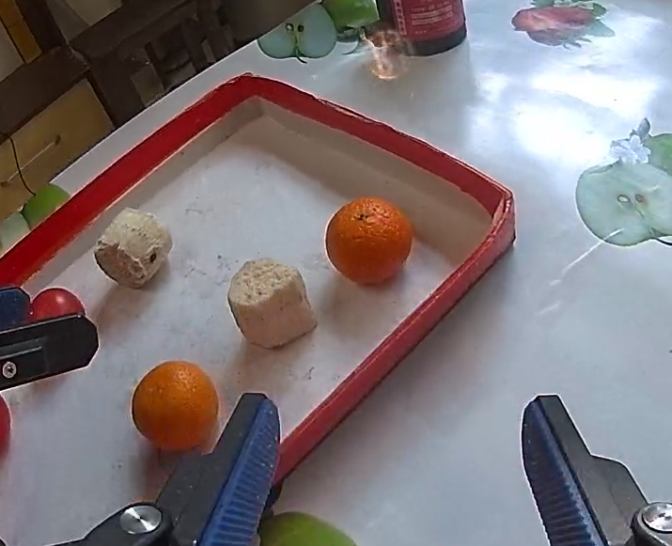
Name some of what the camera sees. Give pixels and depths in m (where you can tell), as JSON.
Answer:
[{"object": "red tomato", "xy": [55, 303]}, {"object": "red-rimmed white tray", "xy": [411, 335], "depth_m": 0.210}]

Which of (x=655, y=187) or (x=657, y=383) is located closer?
(x=657, y=383)

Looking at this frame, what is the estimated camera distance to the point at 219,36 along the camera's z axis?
1511mm

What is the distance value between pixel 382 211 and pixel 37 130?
1.670 metres

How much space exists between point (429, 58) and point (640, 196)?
18.0 cm

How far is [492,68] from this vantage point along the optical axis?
339 millimetres

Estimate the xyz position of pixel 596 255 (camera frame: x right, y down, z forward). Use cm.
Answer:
(11.3, -0.7, 23.3)

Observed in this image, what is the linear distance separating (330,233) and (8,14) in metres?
2.003

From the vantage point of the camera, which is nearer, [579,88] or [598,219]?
[598,219]

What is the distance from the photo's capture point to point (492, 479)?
0.617 ft

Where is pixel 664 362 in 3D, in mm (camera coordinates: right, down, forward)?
(124, 35, 194)

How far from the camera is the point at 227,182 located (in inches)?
12.75

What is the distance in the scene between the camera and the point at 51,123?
62.23 inches

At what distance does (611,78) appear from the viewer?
1.002 ft

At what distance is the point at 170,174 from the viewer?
340mm

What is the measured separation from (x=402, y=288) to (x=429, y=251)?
23 mm

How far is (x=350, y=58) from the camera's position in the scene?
38.6 cm

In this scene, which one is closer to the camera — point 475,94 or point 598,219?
point 598,219
